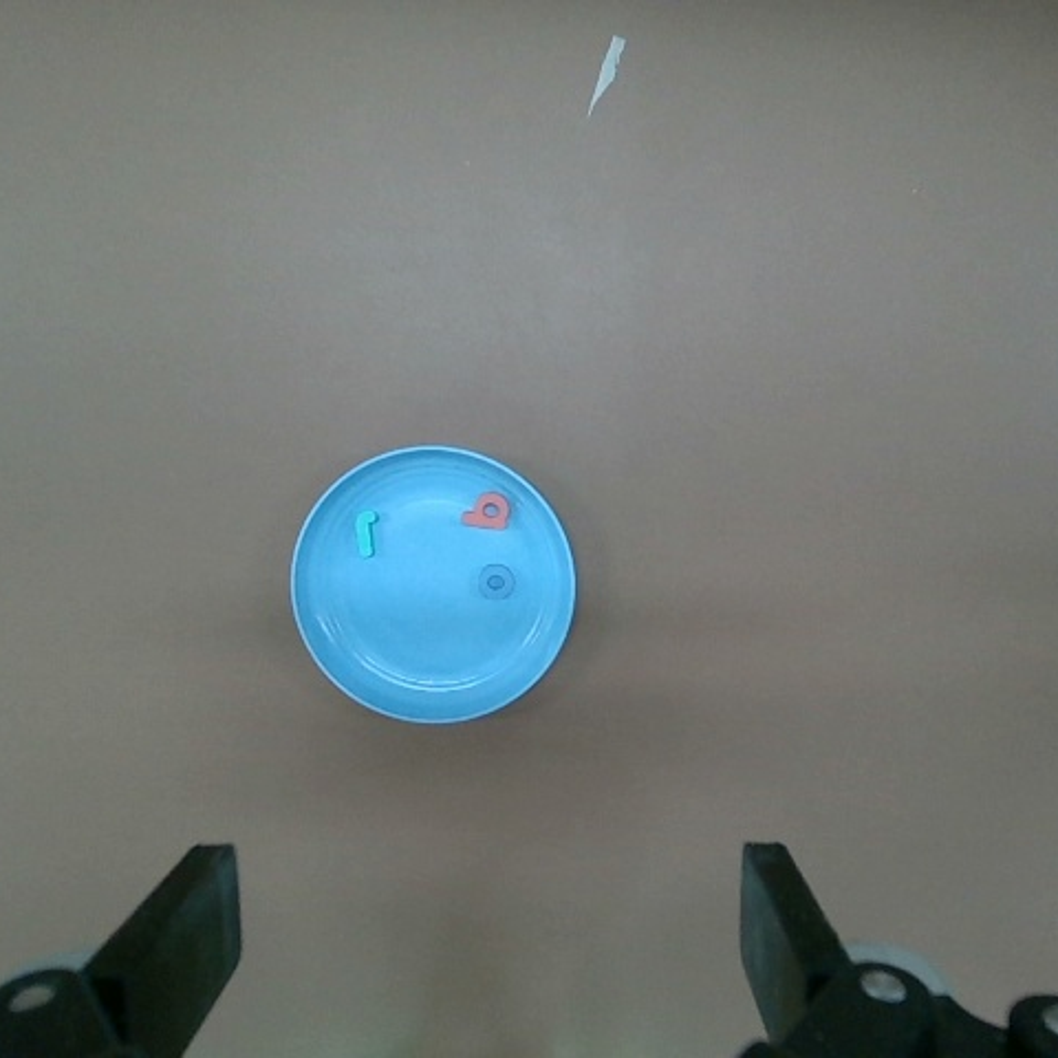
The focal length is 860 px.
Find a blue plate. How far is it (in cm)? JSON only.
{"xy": [435, 563], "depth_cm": 61.5}
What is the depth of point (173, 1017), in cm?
12.4
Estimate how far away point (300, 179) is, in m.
0.575
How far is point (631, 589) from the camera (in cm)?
62.6
